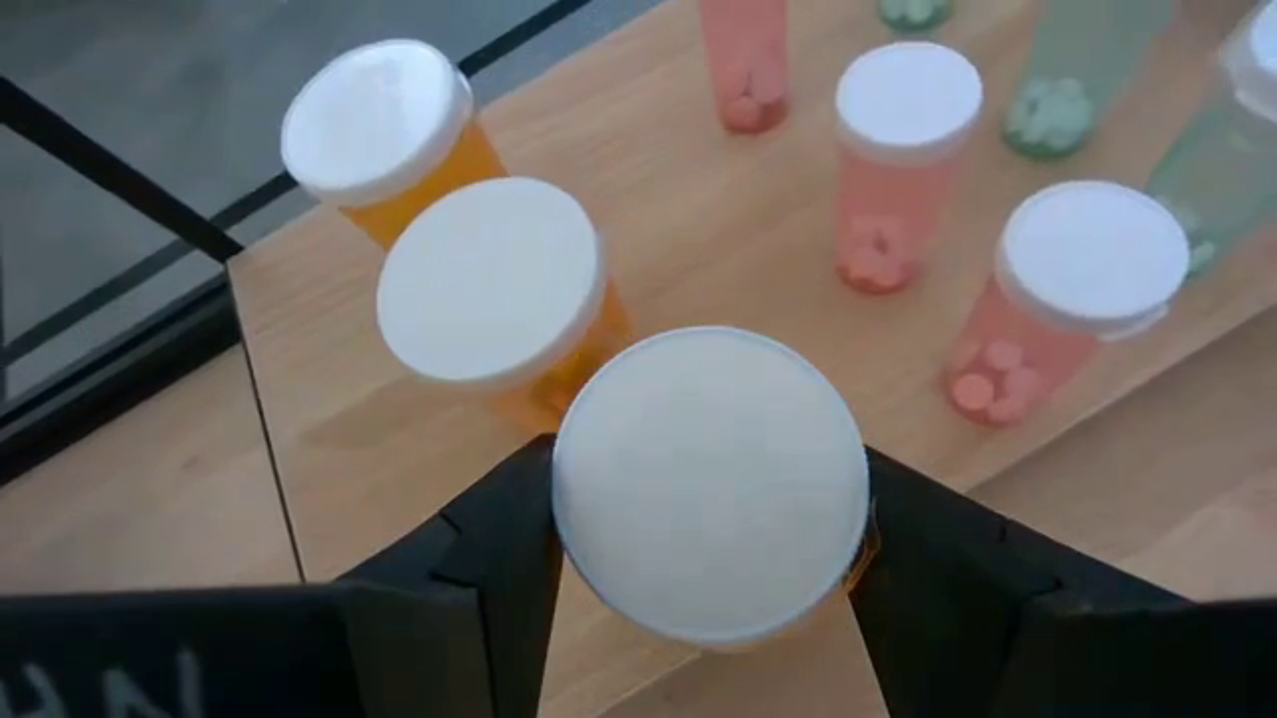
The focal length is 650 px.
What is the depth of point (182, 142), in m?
1.699
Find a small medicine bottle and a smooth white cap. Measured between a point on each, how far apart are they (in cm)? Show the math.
Small medicine bottle: at (910, 88), depth ≈ 12.3 cm
Smooth white cap: at (493, 276), depth ≈ 11.9 cm
Gap across the image ≈ 8.7 cm
Depth gap = 12.3 − 11.9 = 0.4 cm
Distance = √(gap across the image² + depth gap²) = √(8.7² + 0.4²) = 8.7 cm
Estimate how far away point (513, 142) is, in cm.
22.5
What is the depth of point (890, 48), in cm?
12.7
